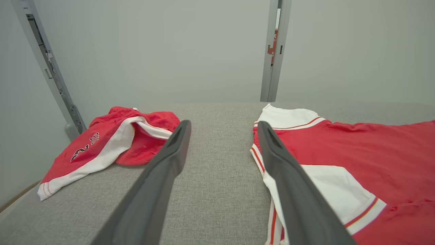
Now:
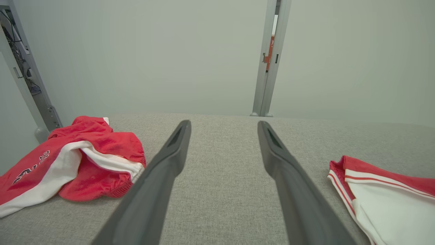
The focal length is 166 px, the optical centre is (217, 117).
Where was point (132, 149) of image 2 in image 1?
[174, 123]
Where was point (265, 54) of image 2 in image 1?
[270, 46]
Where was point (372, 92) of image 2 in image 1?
[373, 76]
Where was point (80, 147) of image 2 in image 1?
[135, 121]
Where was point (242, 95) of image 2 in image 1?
[249, 86]
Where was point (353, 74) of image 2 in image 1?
[353, 61]
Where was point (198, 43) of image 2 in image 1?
[208, 39]
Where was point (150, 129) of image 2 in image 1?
[176, 115]
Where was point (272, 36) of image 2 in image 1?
[276, 30]
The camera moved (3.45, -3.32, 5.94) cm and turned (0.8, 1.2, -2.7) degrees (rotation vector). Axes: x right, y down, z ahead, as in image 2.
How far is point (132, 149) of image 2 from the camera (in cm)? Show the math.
Same point in image 1: (174, 123)
Lens distortion: small
With the camera's turn undone = (174, 123) rotated by (-0.8, -1.2, 2.7) degrees = (170, 123)
Disparity in x = 170 - 132 = 38 px
Pixels from centre = 170 - 217 = -47 px
Depth = (focal length * move right - pixels from centre * move ahead) / disparity = (166 * 3.45 - (-47) * 5.94) / 38 = (572.7 - (-279.18)) / 38 = 851.88 / 38 = 22.4 cm
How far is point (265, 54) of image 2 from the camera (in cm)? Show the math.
Same point in image 1: (270, 46)
Lens distortion: small
With the camera's turn undone = (270, 46) rotated by (-0.8, -1.2, 2.7) degrees = (269, 52)
Disparity in x = 269 - 265 = 4 px, too small to triangulate
Depth by eye ~ 65.2 cm
